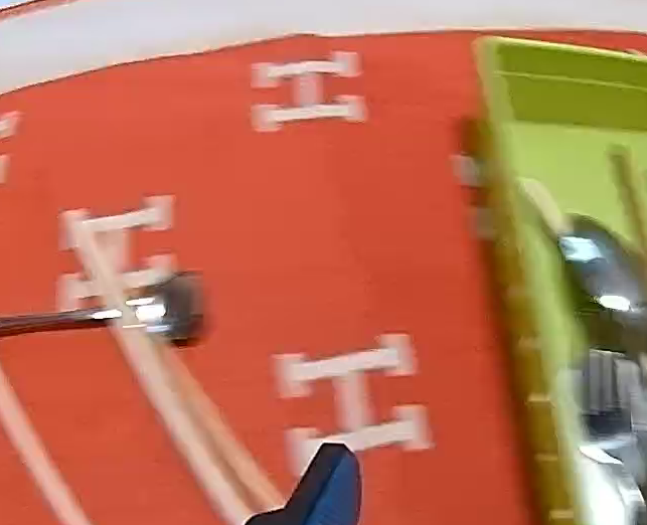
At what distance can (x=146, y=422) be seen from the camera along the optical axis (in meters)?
0.215

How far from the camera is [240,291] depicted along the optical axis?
0.786 ft

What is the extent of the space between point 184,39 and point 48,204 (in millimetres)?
111

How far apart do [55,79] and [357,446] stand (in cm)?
23.6

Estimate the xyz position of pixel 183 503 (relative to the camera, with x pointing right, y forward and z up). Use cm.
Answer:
(-5.3, 20.1, -8.1)

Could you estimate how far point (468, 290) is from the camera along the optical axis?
241 mm

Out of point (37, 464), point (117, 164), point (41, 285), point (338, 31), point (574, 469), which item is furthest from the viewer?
point (338, 31)

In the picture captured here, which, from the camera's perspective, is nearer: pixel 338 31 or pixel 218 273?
pixel 218 273

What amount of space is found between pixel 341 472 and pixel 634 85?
0.795 ft

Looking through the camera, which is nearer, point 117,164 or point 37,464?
point 37,464

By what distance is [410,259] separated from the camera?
247mm

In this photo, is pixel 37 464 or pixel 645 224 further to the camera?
pixel 645 224

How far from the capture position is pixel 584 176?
0.266 meters

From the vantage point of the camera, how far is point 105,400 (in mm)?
218

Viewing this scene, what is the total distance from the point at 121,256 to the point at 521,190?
0.522 feet

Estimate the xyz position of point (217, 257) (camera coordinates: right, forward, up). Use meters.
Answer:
(-0.043, 0.246, 0.002)

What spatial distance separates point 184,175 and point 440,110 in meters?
0.122

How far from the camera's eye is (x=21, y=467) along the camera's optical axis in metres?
0.206

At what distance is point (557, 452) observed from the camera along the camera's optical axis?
0.178 m

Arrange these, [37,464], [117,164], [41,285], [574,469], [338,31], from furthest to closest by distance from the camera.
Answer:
1. [338,31]
2. [117,164]
3. [41,285]
4. [37,464]
5. [574,469]

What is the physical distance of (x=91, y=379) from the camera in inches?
8.74

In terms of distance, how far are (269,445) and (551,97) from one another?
197mm

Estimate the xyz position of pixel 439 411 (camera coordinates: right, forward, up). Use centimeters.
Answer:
(4.1, 21.7, -5.4)
